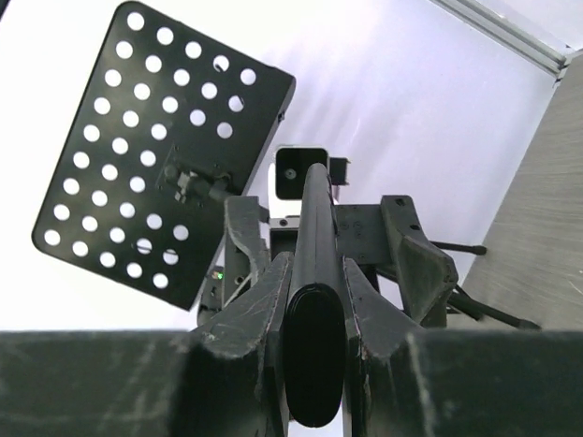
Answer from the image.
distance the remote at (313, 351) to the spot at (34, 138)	79.7 cm
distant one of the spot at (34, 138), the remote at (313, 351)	the spot at (34, 138)
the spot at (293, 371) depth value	9.8 cm
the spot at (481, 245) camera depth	72.9 cm
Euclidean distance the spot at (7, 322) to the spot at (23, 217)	19.1 cm
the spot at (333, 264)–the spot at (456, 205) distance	75.7 cm
